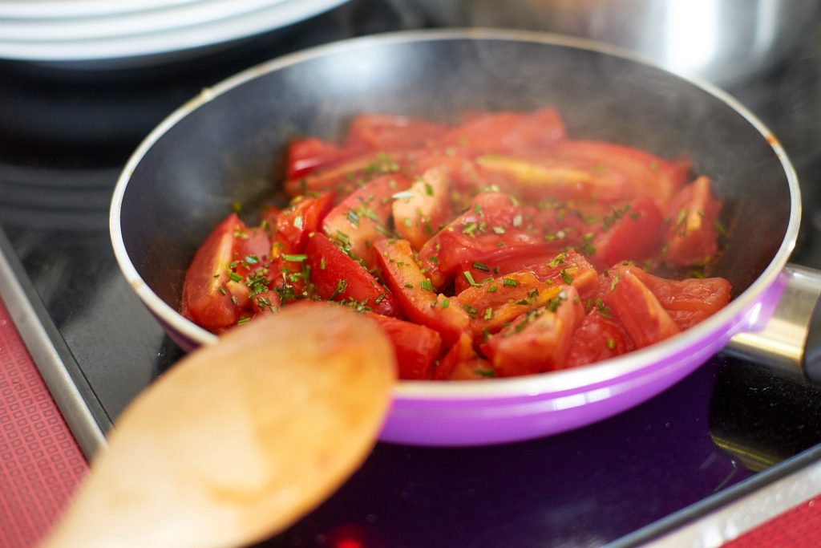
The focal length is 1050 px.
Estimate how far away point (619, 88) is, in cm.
45.5
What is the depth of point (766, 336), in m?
0.350
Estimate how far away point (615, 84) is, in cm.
45.5
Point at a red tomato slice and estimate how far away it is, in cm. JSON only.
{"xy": [552, 178], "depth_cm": 43.0}
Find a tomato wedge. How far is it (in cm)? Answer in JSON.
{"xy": [628, 168], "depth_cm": 43.4}
